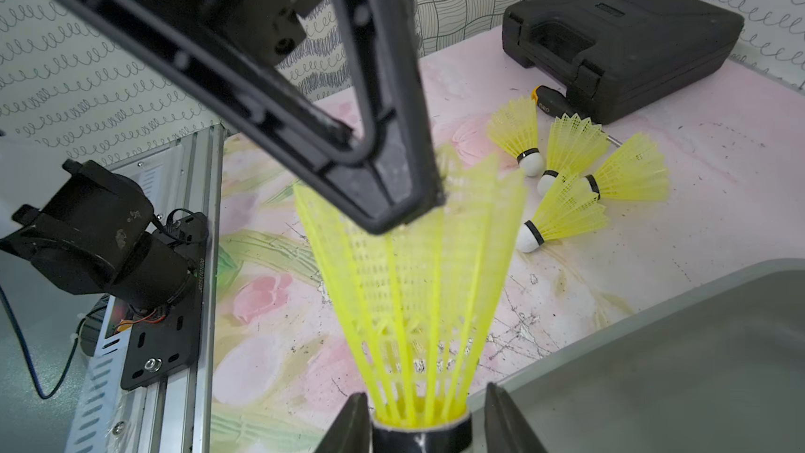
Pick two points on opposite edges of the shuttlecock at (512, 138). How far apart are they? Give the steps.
Real size: about 4.8 cm
Endpoints: (494, 142), (537, 135)
Apparent size = sqrt((537 - 494)^2 + (142 - 135)^2) = 44 px
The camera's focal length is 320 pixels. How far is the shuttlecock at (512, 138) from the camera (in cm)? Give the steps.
Distance from the camera = focal length * real size / apparent size = 320 * 4.8 / 44 = 34.9 cm
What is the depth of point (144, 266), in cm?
30.6
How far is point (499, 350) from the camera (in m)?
0.27
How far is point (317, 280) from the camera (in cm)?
34.1
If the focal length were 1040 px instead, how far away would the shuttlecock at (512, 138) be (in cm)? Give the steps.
Distance from the camera = focal length * real size / apparent size = 1040 * 4.8 / 44 = 113.5 cm
